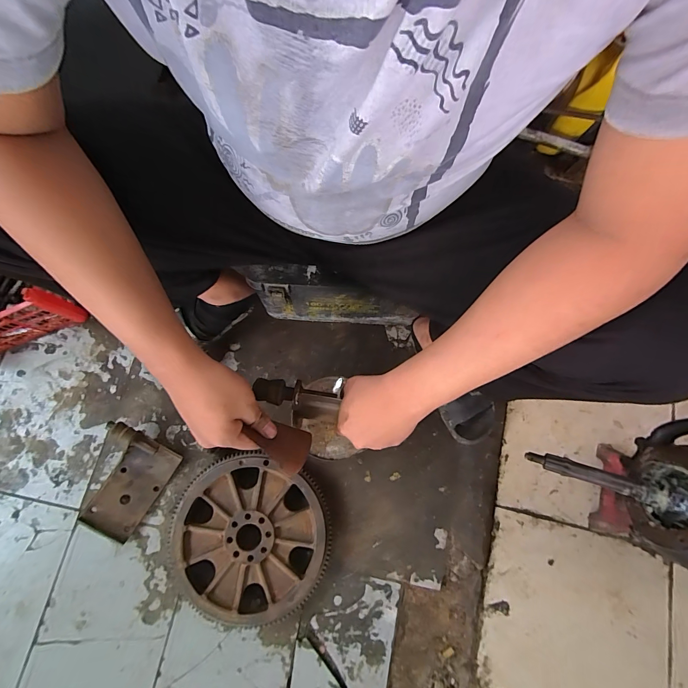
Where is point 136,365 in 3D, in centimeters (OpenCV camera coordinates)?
(-47.5, 4.9, 76.2)

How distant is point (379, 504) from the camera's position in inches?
28.04

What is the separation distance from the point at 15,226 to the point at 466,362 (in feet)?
1.344

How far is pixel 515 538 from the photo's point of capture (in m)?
0.710

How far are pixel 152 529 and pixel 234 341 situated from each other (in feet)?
1.384

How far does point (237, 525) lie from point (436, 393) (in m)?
0.530

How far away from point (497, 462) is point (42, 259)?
833 mm

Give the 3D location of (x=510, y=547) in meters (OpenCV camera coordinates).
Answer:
(0.352, 0.431, 0.707)

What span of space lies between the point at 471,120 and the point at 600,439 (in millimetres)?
829

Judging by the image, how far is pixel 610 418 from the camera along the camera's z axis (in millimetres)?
777

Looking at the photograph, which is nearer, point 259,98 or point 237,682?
point 259,98

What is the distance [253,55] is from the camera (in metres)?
0.201

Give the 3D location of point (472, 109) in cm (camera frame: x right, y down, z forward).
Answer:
(8.1, -14.8, 21.1)

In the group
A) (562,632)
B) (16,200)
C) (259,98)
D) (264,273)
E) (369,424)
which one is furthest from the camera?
(562,632)

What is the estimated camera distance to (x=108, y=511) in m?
0.670

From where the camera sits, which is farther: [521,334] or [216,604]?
[216,604]

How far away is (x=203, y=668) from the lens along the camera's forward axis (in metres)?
0.623

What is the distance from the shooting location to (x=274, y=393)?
1.456 feet

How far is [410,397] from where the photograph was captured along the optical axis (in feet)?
1.205

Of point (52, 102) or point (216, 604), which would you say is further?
point (216, 604)

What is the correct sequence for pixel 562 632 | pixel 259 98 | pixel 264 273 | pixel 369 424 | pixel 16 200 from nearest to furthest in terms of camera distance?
pixel 259 98 < pixel 16 200 < pixel 369 424 < pixel 264 273 < pixel 562 632

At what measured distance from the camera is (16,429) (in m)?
0.714

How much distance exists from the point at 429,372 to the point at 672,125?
0.797ft
